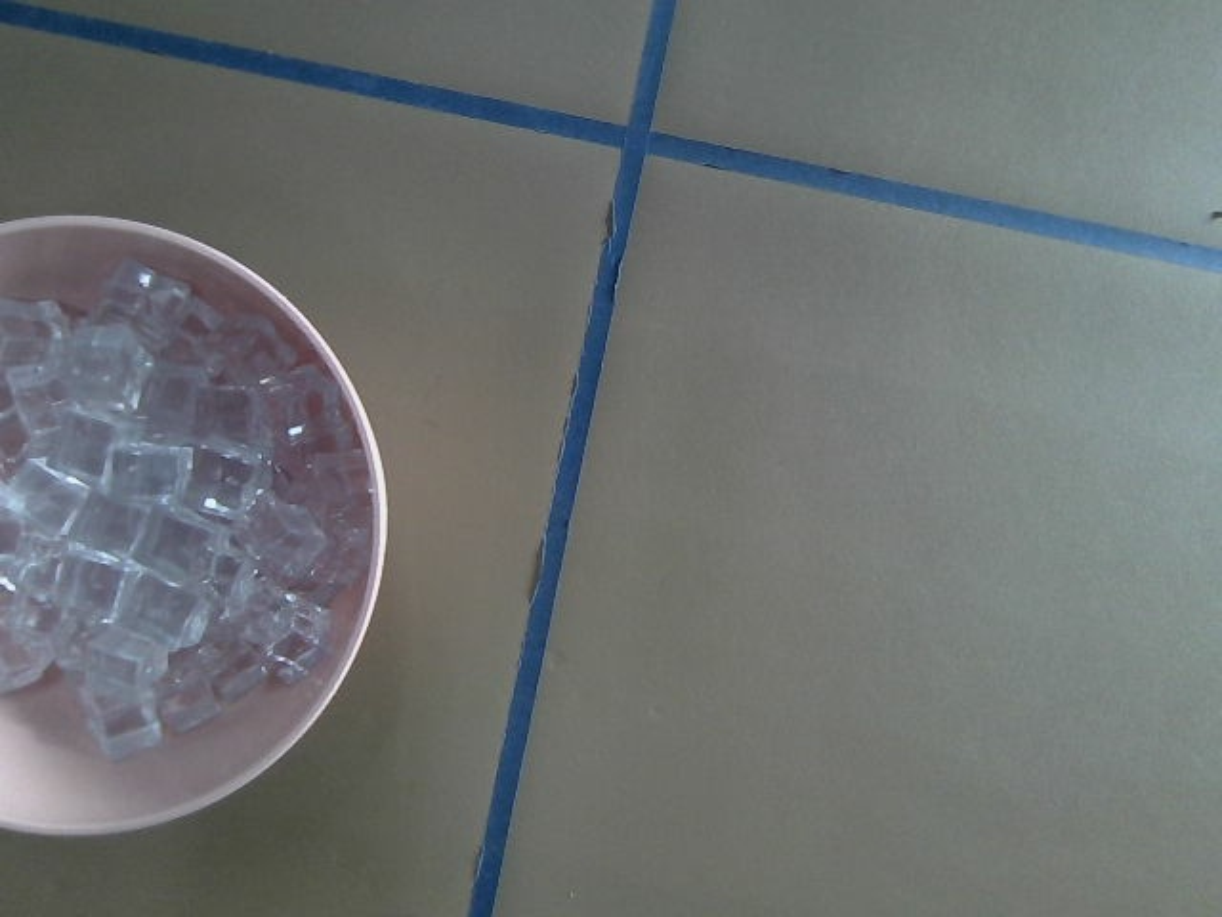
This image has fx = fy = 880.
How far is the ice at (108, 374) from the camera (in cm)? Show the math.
Real size ≈ 3.0 cm
Edges: (108, 325), (108, 407)
Apparent size = 407 − 325 = 82 px
Depth = focal length × real size / apparent size = 880 × 3.0 / 82 = 32.2 cm
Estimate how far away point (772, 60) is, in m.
0.391
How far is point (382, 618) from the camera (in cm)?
38.6
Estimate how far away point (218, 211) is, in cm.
38.4
